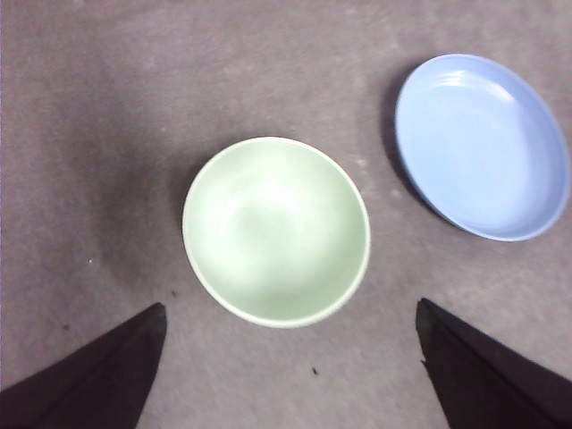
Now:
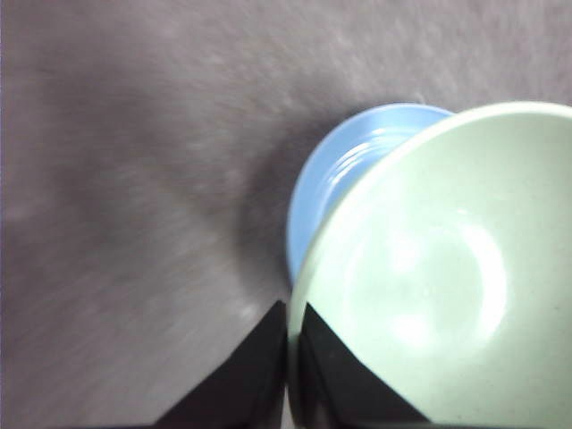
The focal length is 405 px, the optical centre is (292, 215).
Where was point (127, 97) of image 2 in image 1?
[302, 23]
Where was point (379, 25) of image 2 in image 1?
[460, 13]
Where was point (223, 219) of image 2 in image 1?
[353, 106]
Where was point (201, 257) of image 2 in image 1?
[338, 124]
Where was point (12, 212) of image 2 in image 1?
[235, 71]
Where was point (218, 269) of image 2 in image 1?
[347, 133]
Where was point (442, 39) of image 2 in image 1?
[502, 31]
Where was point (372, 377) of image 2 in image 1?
on the gripper
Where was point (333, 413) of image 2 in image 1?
on the gripper
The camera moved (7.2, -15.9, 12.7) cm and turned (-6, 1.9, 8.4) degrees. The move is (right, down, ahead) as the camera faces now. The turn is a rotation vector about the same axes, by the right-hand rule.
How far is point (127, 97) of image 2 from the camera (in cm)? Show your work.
Same point in image 1: (302, 23)
Lens distortion: small
Without the rotation = (302, 23) rotated by (6, -1.9, -8.4) degrees = (256, -30)
Disparity in x = 256 - 127 = 129 px
Pixels from centre = 256 - 292 = -36 px
Depth = (focal length * move right - pixels from centre * move ahead) / disparity = (405 * 7.2 - (-36) * 12.7) / 129 = (2916 - (-457.2)) / 129 = 3373.2 / 129 = 26.1 cm
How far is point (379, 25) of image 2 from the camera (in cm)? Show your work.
Same point in image 1: (460, 13)
Lens distortion: small
Without the rotation = (460, 13) rotated by (6, -1.9, -8.4) degrees = (419, -63)
Disparity in y = -63 - 25 = -88 px
Pixels from centre = -63 - 215 = -278 px
Depth = (focal length * move down - pixels from centre * move ahead) / disparity = (405 * (-15.9) - (-278) * 12.7) / (-88) = (-6439.5 - (-3530.6)) / (-88) = -2908.9 / (-88) = 33.1 cm
